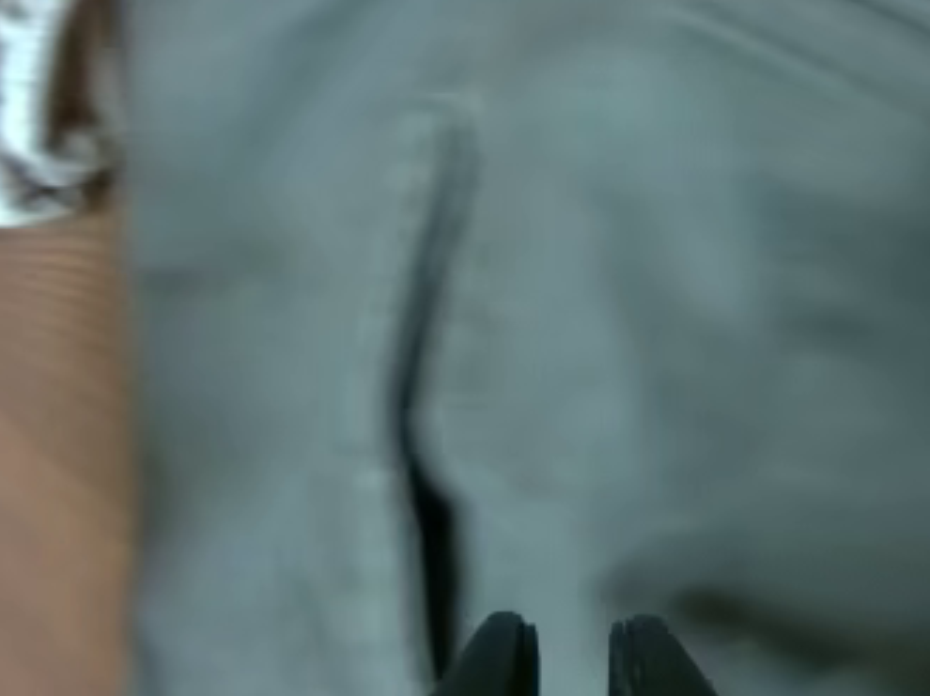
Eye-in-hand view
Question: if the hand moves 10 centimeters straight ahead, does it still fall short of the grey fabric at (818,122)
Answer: no

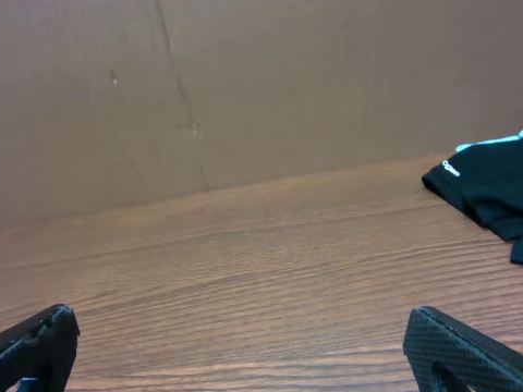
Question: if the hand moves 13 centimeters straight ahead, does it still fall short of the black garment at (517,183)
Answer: yes

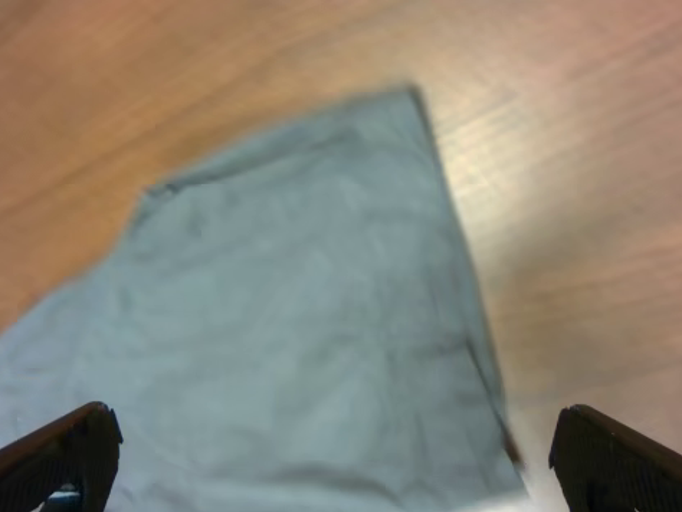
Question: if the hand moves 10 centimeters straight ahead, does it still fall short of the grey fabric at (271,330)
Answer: yes

